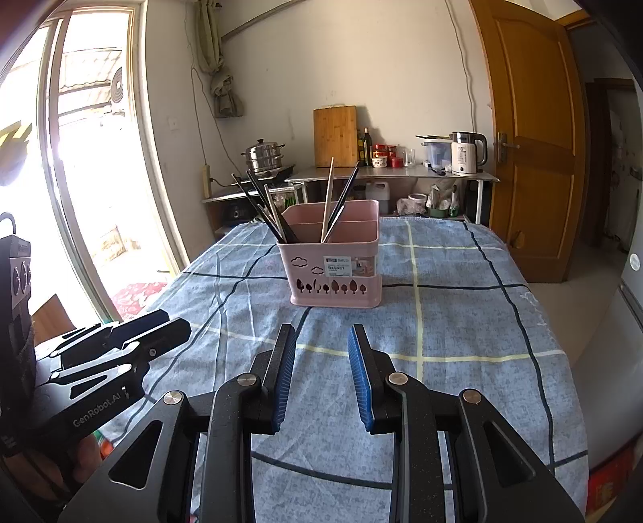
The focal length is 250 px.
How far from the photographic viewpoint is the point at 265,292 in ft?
1.455

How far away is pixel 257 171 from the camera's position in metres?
1.493

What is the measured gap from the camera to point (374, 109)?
139.7cm

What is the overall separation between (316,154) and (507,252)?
147.7 cm

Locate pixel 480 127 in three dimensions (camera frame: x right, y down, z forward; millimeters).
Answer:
(1097, -973, 1219)

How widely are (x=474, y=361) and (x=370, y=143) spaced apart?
5.233 feet

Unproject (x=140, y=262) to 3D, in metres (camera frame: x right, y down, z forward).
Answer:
(-2.314, -0.098, 2.566)

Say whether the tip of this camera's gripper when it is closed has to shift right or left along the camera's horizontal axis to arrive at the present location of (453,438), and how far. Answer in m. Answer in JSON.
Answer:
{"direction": "right", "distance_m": 0.042}

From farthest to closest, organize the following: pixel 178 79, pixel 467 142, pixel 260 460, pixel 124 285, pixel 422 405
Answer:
pixel 124 285
pixel 178 79
pixel 467 142
pixel 260 460
pixel 422 405

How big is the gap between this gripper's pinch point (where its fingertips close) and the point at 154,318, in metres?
0.141

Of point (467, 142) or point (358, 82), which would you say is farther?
point (358, 82)

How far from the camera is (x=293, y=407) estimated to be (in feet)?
0.794

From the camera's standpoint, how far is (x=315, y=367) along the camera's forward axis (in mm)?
289

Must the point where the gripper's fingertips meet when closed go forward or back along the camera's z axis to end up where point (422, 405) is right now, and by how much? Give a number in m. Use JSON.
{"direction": "back", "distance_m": 0.067}

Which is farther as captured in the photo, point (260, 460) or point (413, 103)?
point (413, 103)

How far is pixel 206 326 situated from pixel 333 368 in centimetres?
22.8

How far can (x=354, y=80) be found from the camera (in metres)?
1.317

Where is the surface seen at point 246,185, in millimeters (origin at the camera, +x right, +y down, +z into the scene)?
(-471, -537, 1465)

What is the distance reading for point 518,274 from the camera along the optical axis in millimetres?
363

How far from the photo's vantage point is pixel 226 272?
52.7 centimetres

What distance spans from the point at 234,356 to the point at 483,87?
1978 millimetres

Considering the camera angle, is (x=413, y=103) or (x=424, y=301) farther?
(x=413, y=103)

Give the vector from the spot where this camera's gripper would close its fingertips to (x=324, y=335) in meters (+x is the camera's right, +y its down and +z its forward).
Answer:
(0.005, 0.053, 0.205)

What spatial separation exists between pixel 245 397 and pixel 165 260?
183.6 cm

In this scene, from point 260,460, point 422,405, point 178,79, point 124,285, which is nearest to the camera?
point 422,405

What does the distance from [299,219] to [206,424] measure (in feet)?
1.238

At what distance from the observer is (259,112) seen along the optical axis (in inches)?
62.65
